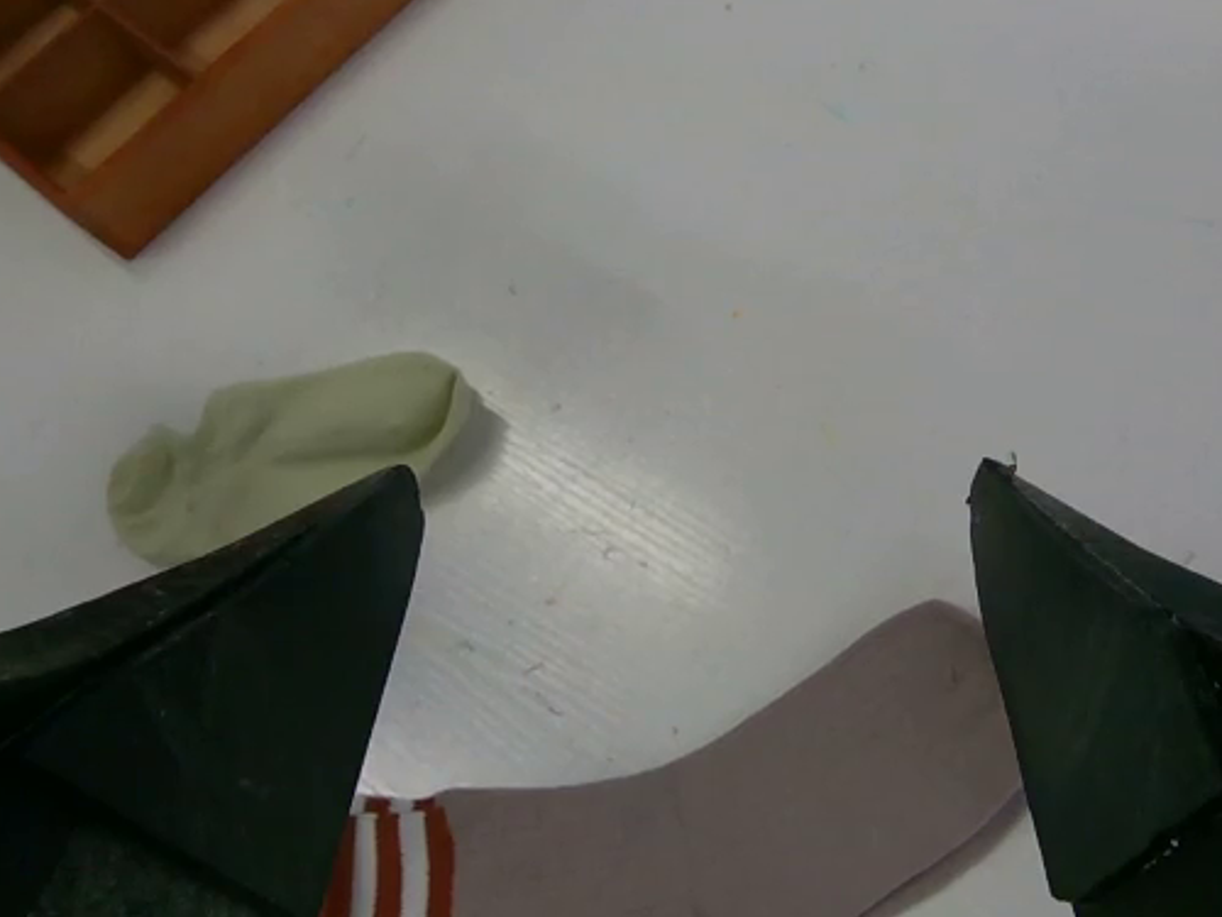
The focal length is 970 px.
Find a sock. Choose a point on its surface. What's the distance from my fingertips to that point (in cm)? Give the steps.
Where the fingertips would meet: at (689, 491), depth ≈ 14.9 cm
Sock: at (272, 448), depth ≈ 41.8 cm
Forward = object depth - fingertip depth = 41.8 - 14.9 = 26.9 cm
Right of the fingertips ≈ -19.2 cm
Down from the fingertips ≈ 1.5 cm
Distance = √(forward² + right² + down²) = √(26.9² + (-19.2)² + 1.5²) = 33.1 cm
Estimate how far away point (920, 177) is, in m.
0.462
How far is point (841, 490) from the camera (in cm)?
40.6
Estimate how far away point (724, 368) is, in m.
0.432
